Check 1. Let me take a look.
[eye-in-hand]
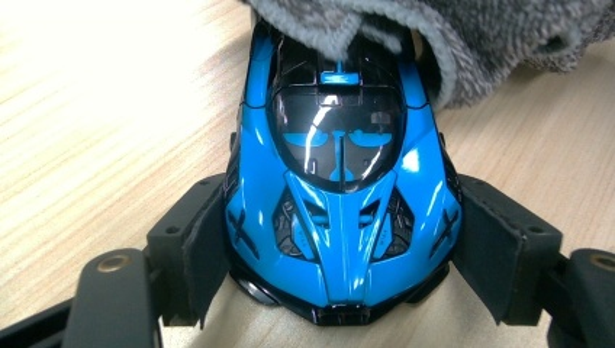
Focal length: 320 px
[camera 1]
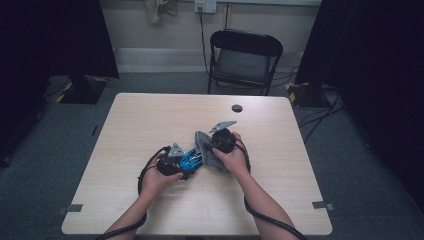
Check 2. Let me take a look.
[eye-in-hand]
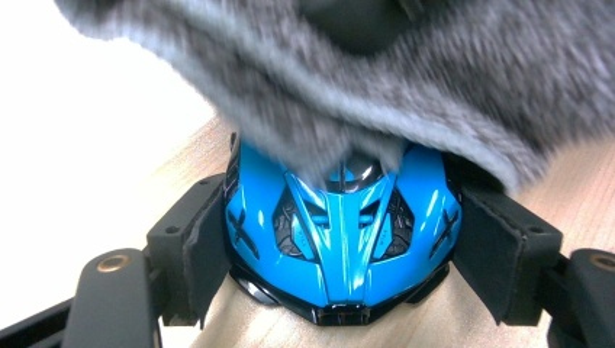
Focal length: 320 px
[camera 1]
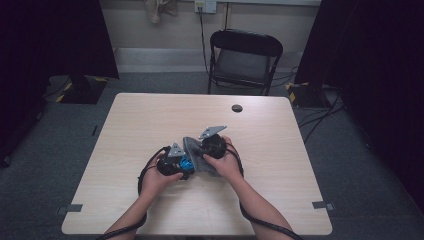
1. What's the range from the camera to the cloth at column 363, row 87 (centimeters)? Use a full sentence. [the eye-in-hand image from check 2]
From where the picture was taken, the cloth at column 363, row 87 is about 7.4 centimetres away.
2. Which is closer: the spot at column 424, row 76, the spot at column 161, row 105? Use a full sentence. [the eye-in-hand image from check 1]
Comparing the spot at column 424, row 76 and the spot at column 161, row 105, the smaller distance from the camera belongs to the spot at column 424, row 76.
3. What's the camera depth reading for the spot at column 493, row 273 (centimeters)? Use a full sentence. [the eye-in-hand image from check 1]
The scene depth at the spot at column 493, row 273 is 6.9 centimetres.
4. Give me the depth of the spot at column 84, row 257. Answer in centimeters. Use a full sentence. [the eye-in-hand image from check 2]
The spot at column 84, row 257 lies at roughly 10.1 centimetres from the camera.
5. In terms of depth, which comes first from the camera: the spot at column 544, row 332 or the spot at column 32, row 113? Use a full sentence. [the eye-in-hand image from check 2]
Looking at the spot at column 544, row 332 and the spot at column 32, row 113, the camera sits closer to the spot at column 544, row 332.
